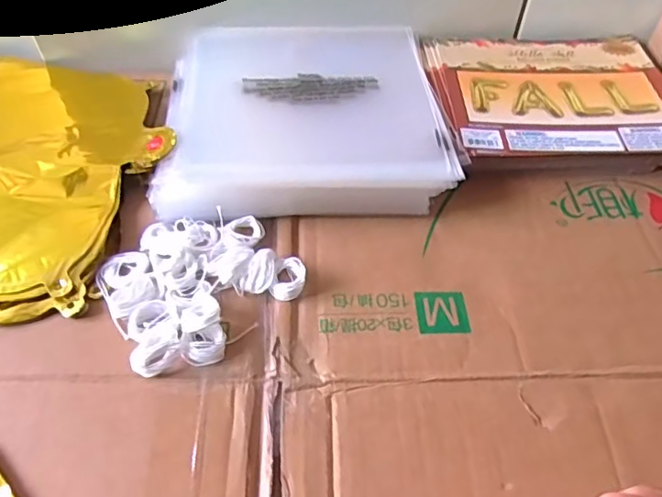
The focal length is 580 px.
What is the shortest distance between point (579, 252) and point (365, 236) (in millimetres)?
156

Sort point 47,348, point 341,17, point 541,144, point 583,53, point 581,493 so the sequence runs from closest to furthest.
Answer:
point 581,493, point 47,348, point 541,144, point 583,53, point 341,17

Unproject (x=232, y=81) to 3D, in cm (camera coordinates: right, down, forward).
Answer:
(-8.7, -14.8, 50.9)

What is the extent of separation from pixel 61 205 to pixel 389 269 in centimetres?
24.9

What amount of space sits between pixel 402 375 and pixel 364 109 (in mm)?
237

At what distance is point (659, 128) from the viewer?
475 millimetres

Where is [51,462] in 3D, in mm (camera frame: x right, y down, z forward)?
(-155, 119, 320)

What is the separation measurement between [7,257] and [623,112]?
0.497m

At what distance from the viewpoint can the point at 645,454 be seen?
32.7cm

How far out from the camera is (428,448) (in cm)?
32.8

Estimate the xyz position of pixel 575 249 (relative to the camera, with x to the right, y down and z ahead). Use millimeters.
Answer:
(178, 1, 420)

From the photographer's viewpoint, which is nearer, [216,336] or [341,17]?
[216,336]

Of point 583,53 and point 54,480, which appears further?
point 583,53

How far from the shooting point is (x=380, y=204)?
43.7 cm

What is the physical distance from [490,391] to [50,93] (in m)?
0.524

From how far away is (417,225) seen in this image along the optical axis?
0.436 meters

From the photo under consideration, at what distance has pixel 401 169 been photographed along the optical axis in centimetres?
43.3

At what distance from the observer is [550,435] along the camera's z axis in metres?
0.334

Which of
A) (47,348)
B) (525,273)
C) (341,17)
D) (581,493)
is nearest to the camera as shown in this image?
(581,493)

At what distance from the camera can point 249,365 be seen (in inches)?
14.22

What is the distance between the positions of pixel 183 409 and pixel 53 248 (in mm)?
158

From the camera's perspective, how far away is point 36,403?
1.125 ft

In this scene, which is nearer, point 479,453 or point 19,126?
point 479,453
